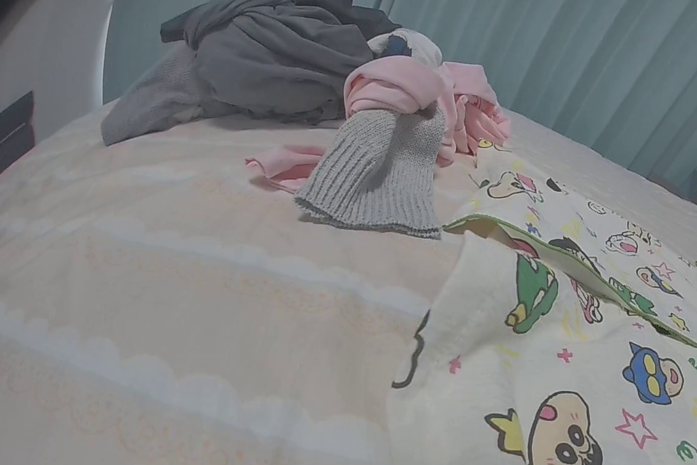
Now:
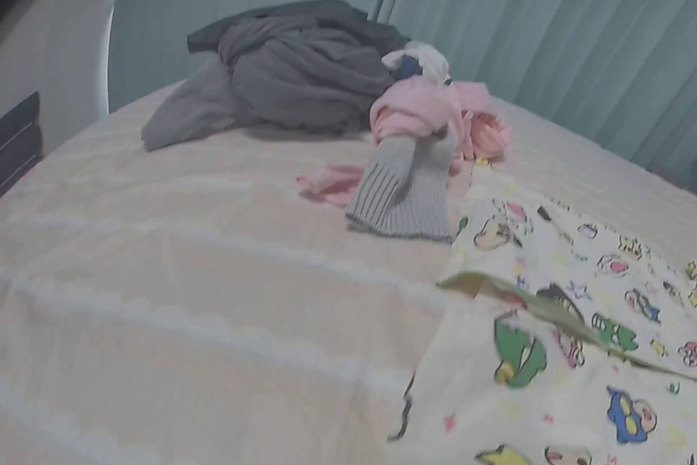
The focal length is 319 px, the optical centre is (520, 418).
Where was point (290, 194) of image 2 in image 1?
[238, 181]
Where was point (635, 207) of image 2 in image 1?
[642, 212]
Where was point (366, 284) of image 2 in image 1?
[311, 289]
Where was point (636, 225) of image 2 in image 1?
[646, 230]
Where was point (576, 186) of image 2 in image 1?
[581, 187]
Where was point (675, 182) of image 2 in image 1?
[675, 191]
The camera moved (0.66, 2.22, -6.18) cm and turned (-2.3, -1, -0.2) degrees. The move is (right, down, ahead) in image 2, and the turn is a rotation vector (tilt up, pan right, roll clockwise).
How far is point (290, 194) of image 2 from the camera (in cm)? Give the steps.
Match in image 1: (238, 181)
Lens distortion: too large to triangulate
Depth by eye ≈ 19.6 cm
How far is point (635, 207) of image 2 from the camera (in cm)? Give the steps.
Match in image 1: (642, 212)
Lens distortion: too large to triangulate
Depth by eye ≈ 57.2 cm
